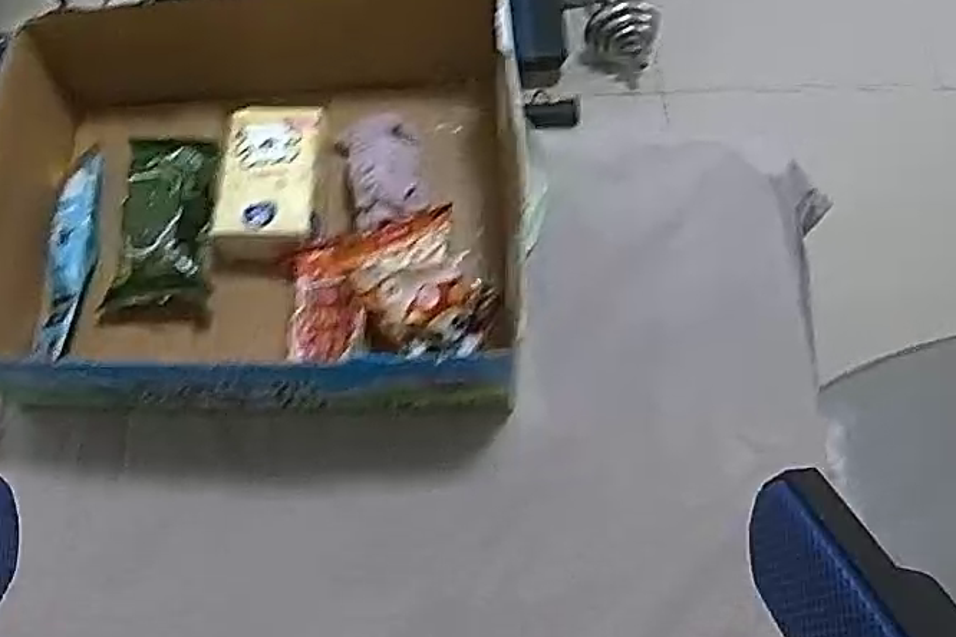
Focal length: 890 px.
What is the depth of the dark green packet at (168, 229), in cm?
57.6
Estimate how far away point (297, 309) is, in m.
0.519
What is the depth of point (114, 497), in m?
0.500
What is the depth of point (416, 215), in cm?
50.8
